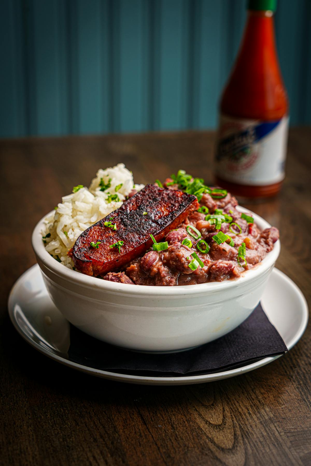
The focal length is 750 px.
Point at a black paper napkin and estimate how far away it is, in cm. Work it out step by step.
Position in the image: (183, 361)
Edge pixels: (70, 359), (284, 344)
Apparent span = sqrt((284 - 70)^2 + (359 - 344)^2) = 215 px
Real span ≈ 13.8 cm
Depth = focal length * real span / apparent span = 750 * 13.8 / 215 = 48.1 cm
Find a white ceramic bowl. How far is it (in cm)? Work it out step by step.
Position in the image: (153, 304)
Edge pixels: (52, 300), (256, 305)
Apparent span = sqrt((256 - 52)^2 + (305 - 300)^2) = 204 px
Real span ≈ 12.5 cm
Depth = focal length * real span / apparent span = 750 * 12.5 / 204 = 46.0 cm
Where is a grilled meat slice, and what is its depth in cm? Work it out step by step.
Position in the image: (131, 229)
Edge pixels: (75, 265), (190, 195)
Apparent span = sqrt((190 - 75)^2 + (265 - 195)^2) = 135 px
Real span ≈ 8.7 cm
Depth = focal length * real span / apparent span = 750 * 8.7 / 135 = 48.3 cm
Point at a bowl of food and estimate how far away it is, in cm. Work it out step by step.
Position in the image: (155, 260)
Edge pixels: (36, 253), (271, 268)
Apparent span = sqrt((271 - 36)^2 + (268 - 253)^2) = 235 px
Real span ≈ 14.8 cm
Depth = focal length * real span / apparent span = 750 * 14.8 / 235 = 47.2 cm
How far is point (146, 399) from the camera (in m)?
0.455
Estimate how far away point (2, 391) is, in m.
0.463
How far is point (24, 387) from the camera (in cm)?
46.5
